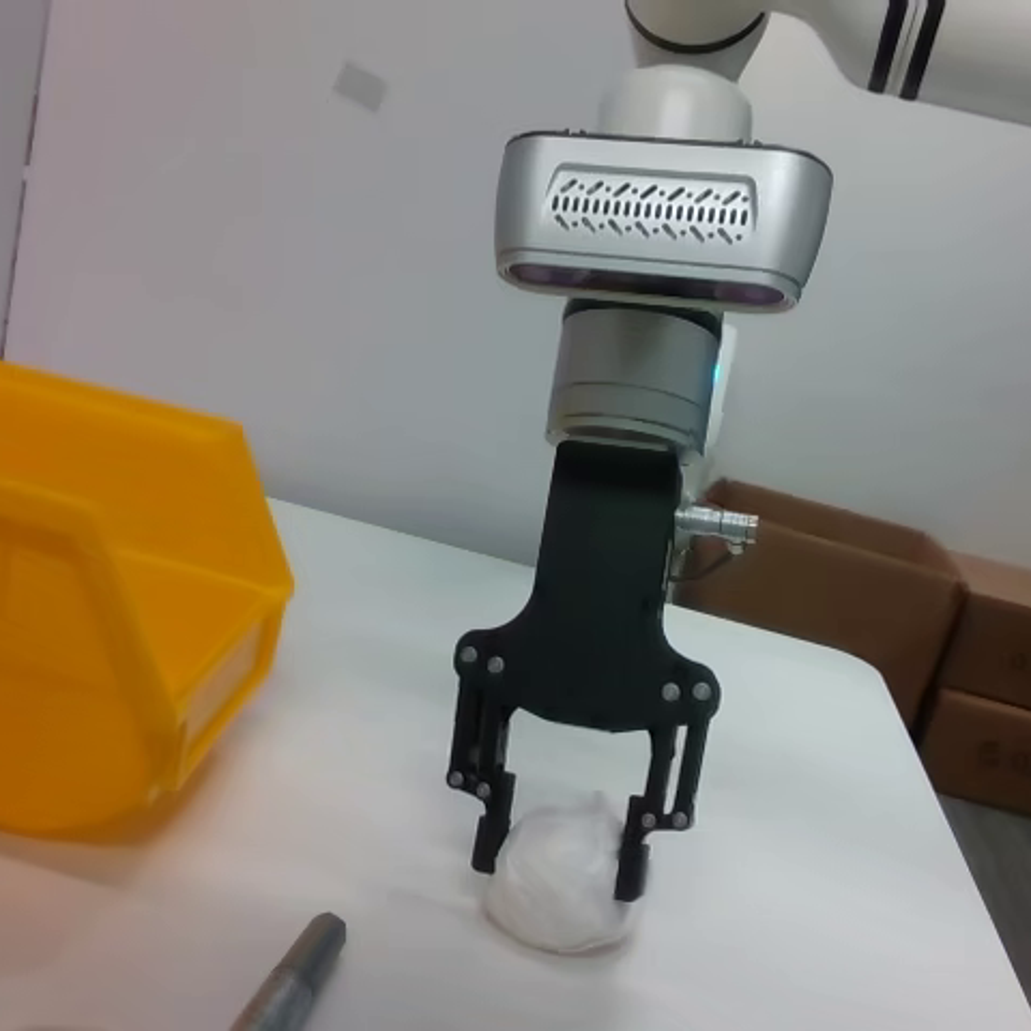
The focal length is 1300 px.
How wide is the ball located at 559,894, for grasping purposes in millimeters?
45 millimetres.
How far does the camera sit from the ball located at 559,894 in millimeters?
438 millimetres.
